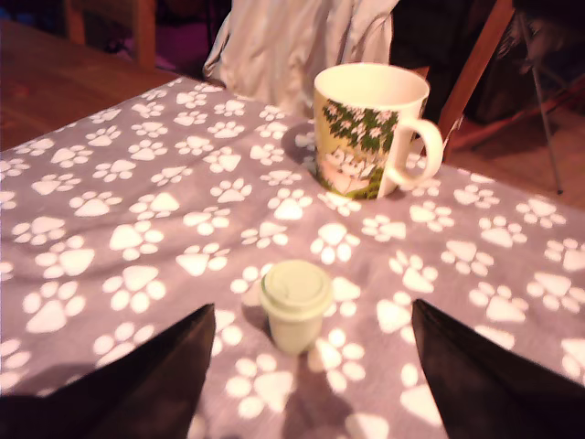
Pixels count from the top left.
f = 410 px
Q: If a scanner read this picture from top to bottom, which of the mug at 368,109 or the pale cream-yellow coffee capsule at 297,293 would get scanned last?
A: the pale cream-yellow coffee capsule
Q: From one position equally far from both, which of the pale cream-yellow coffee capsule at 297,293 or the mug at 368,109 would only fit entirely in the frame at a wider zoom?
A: the mug
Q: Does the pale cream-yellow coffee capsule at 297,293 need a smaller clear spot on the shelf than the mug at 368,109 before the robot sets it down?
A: yes
